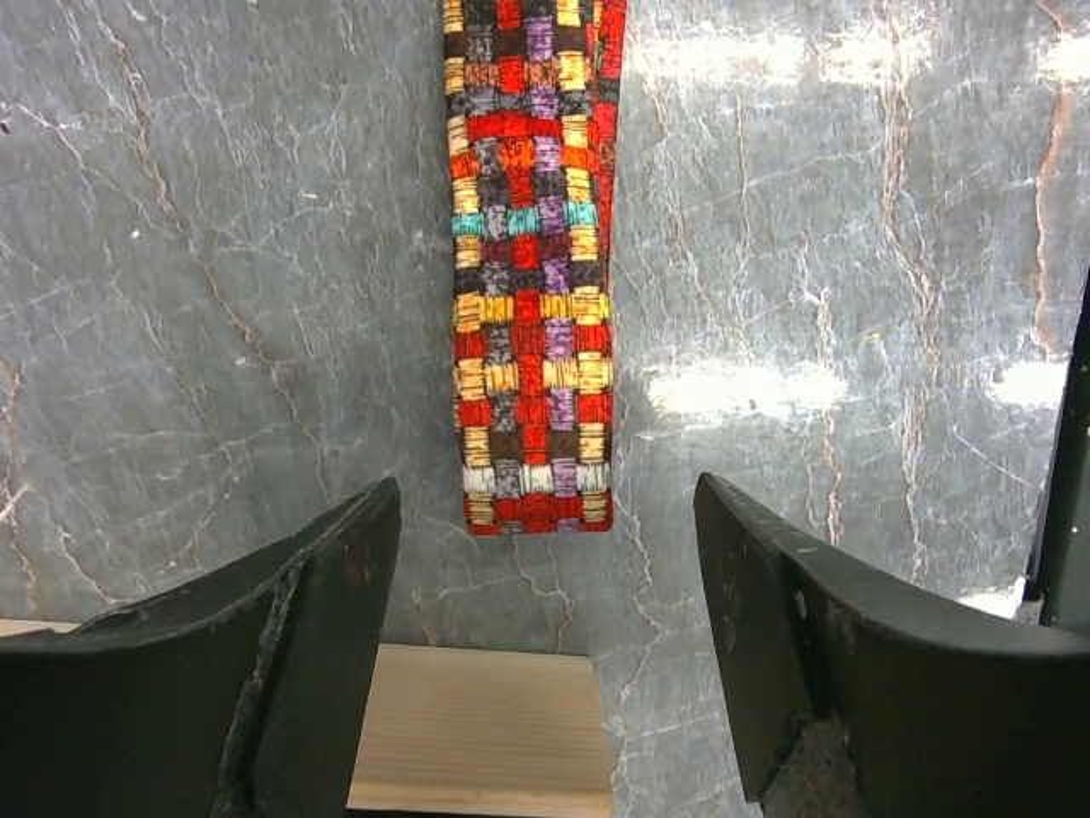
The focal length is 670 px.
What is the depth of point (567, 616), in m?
0.199
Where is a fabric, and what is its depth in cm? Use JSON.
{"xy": [532, 63], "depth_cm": 15.0}
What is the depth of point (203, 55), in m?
0.157
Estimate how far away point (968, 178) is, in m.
0.174
